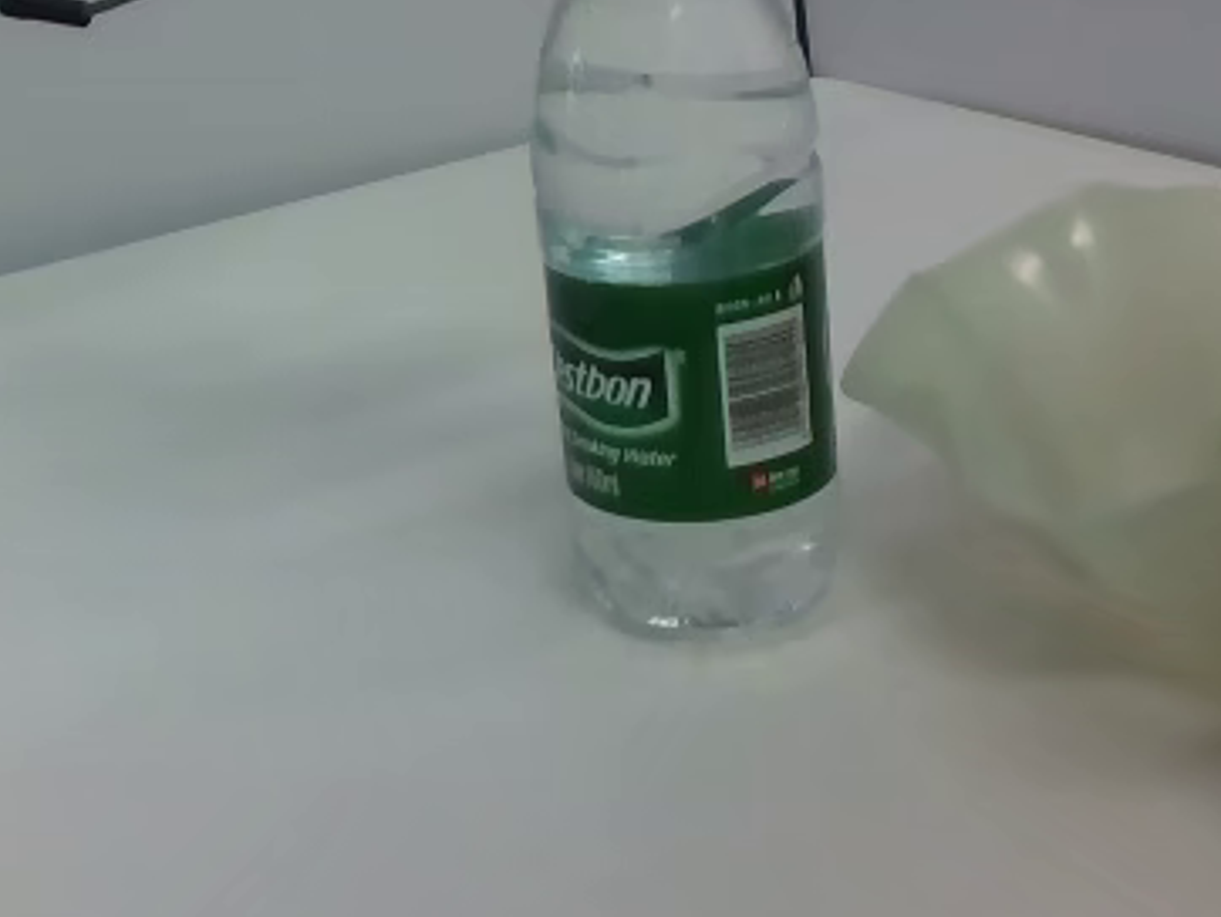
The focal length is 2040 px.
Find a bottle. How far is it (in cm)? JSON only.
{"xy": [676, 96], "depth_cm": 40.0}
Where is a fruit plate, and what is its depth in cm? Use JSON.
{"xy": [1074, 365], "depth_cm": 48.4}
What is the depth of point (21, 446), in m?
0.643
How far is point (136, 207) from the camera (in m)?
0.873
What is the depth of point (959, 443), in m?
0.413
